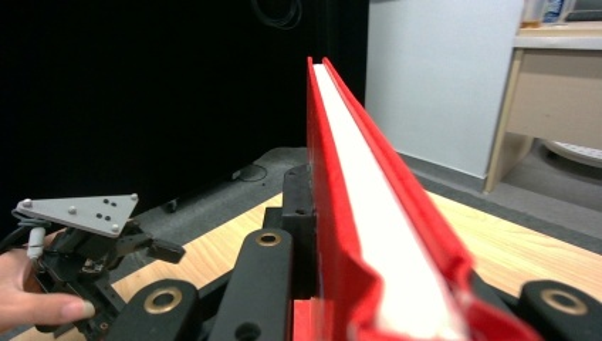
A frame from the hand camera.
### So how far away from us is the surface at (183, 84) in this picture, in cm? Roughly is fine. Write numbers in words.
One hundred twenty-eight centimetres.

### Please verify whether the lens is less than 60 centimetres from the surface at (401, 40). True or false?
False.

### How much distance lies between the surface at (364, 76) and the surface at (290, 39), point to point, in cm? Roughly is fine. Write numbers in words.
Forty-one centimetres.

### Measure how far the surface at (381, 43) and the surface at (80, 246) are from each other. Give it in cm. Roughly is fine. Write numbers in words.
One hundred sixty-five centimetres.

